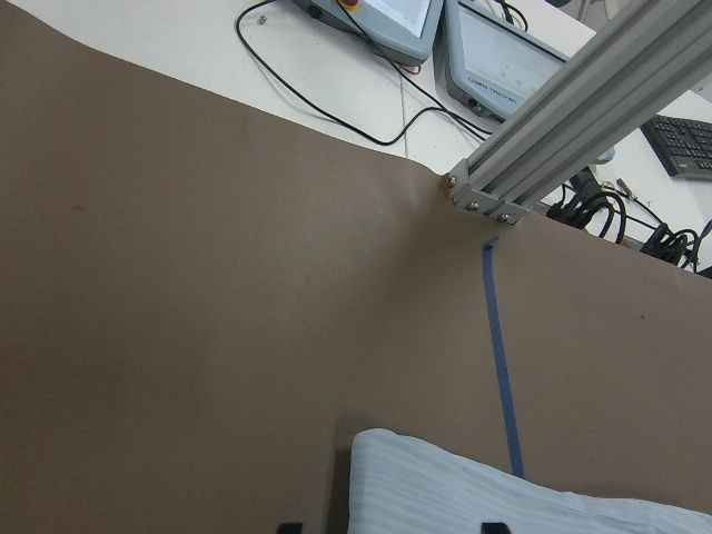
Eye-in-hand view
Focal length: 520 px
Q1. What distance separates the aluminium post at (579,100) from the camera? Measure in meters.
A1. 0.322 m.

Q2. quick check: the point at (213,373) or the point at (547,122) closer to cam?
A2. The point at (213,373).

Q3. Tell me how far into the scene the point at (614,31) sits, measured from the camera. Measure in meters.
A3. 0.305 m.

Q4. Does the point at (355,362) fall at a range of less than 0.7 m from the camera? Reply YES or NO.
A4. YES.

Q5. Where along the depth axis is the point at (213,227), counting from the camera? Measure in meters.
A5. 0.303 m.

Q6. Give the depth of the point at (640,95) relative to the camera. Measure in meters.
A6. 0.316 m.

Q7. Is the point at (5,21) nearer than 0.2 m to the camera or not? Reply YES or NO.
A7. NO.

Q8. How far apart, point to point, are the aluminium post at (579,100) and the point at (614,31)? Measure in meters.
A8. 0.042 m.

